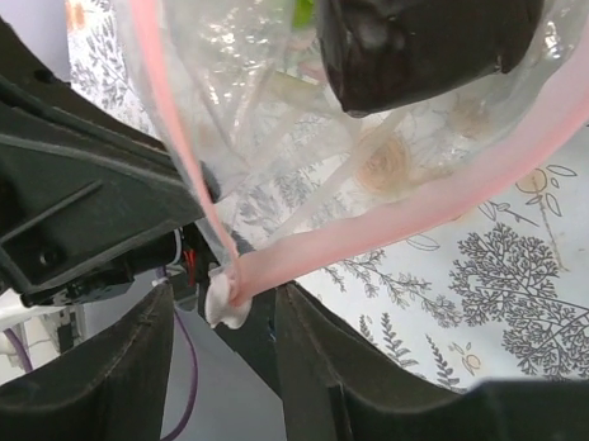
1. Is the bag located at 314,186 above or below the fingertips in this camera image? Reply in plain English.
The bag located at 314,186 appears above the fingertips in the camera image.
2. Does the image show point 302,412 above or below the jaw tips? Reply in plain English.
Point 302,412 appears below the jaw tips in the image.
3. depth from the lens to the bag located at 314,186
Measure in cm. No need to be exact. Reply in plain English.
From the look of it, the bag located at 314,186 is 32 centimetres from the camera.
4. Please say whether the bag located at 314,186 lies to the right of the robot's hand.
Yes.
